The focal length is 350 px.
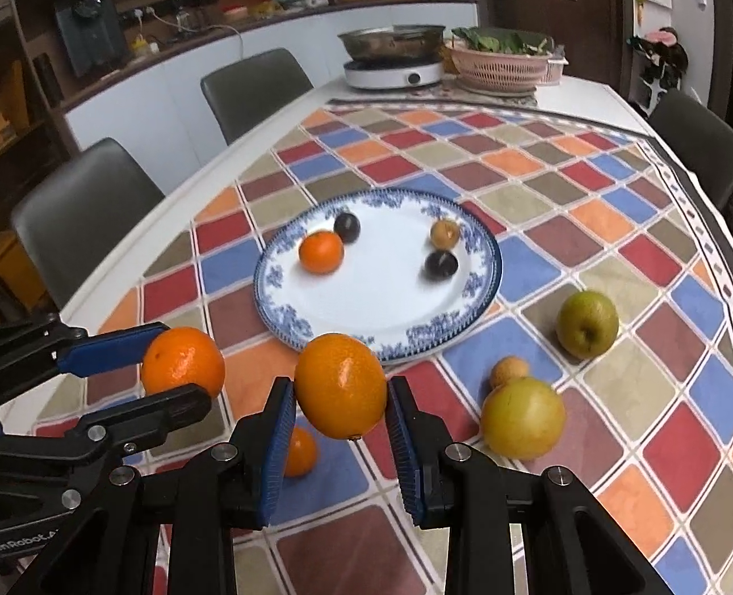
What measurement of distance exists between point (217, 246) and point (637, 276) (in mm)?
452

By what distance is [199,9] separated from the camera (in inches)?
43.47

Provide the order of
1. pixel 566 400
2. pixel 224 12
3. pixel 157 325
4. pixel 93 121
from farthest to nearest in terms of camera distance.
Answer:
pixel 224 12 > pixel 93 121 > pixel 566 400 > pixel 157 325

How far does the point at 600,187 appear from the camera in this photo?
1.216 feet

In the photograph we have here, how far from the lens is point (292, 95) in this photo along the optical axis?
35.38 inches

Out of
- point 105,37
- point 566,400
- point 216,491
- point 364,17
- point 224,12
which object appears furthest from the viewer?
point 364,17

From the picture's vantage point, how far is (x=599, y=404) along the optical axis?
198mm

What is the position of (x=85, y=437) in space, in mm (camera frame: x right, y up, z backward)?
(-87, -45, -77)

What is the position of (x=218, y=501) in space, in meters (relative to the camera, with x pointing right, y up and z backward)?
(-0.030, -0.043, -0.060)

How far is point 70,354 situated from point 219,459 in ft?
0.34

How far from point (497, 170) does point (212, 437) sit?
43.2 centimetres

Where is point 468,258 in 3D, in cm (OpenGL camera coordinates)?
(9.0, 3.4, -29.8)

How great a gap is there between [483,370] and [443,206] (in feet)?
0.60

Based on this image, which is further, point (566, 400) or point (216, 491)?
point (566, 400)

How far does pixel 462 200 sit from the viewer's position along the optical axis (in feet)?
1.22

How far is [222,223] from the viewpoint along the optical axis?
1.341ft

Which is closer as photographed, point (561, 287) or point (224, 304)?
point (561, 287)

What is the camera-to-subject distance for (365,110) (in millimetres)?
632

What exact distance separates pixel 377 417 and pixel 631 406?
0.682 feet

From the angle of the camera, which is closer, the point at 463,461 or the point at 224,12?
the point at 463,461

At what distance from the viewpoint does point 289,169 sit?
485mm

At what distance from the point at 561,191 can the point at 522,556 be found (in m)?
0.39

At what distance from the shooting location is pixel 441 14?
135.4 cm
